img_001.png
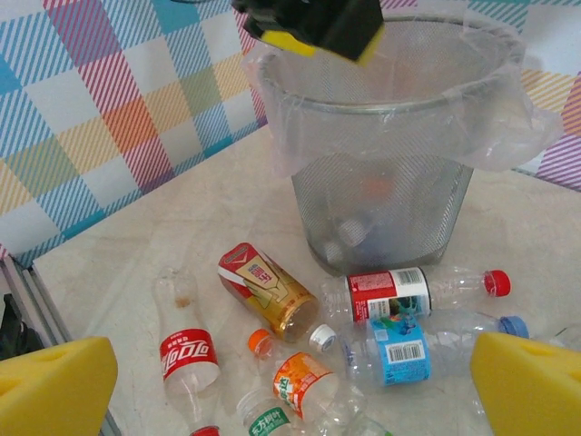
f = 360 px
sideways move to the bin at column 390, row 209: Right 11.0cm.
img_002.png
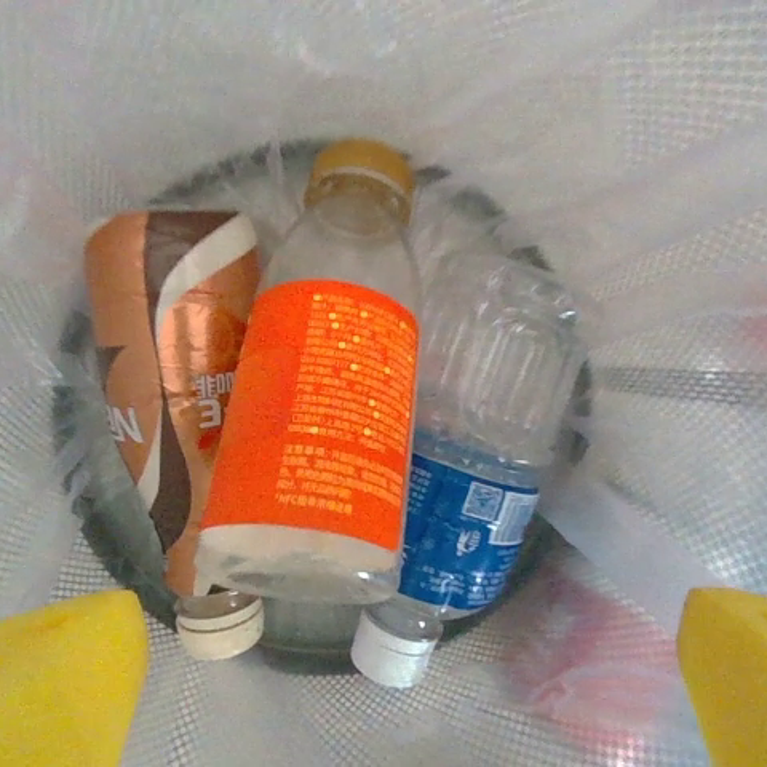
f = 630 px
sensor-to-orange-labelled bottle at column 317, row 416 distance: 17.2cm.
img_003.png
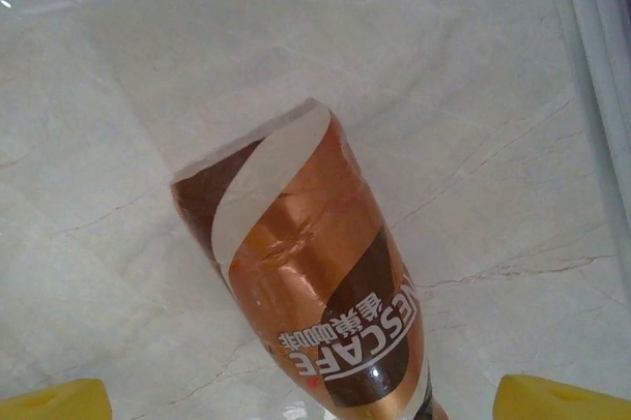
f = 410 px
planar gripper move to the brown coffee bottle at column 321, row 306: Right 0.6cm / up 0.6cm.
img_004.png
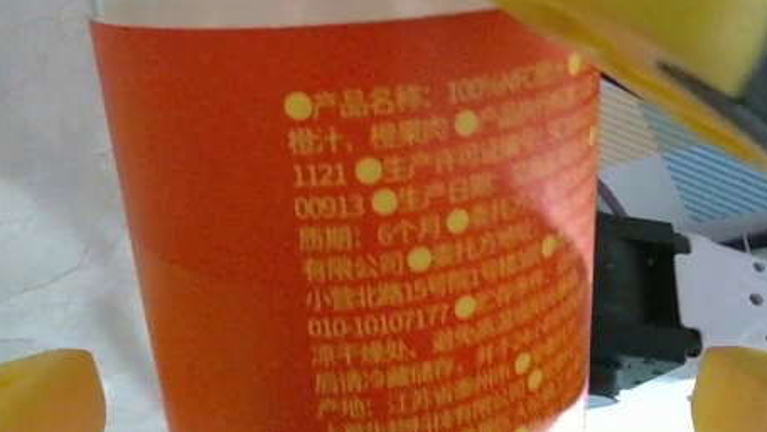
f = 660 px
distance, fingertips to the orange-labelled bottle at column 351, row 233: 4.2cm.
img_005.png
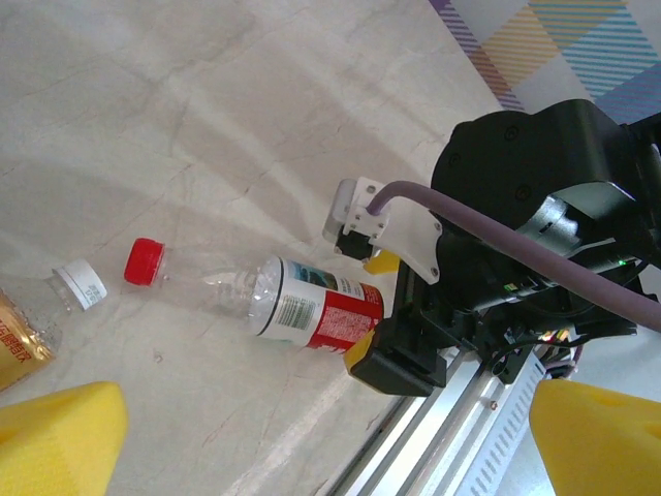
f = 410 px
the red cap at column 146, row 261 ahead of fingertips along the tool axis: 17.0cm.
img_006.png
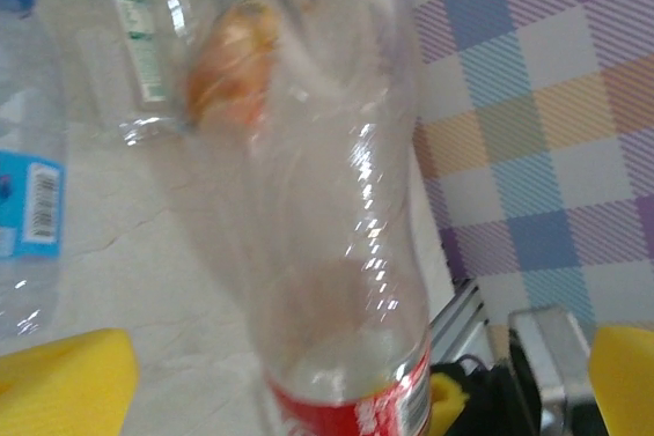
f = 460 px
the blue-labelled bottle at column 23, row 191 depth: 20.8cm.
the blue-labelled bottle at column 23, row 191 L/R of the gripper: Left.
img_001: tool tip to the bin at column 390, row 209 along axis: 28.5cm.
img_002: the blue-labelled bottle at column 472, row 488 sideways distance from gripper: Right 2.2cm.
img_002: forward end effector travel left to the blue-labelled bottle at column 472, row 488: 10.8cm.
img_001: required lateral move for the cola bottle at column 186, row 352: Left.
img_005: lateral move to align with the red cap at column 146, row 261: Left 11.9cm.
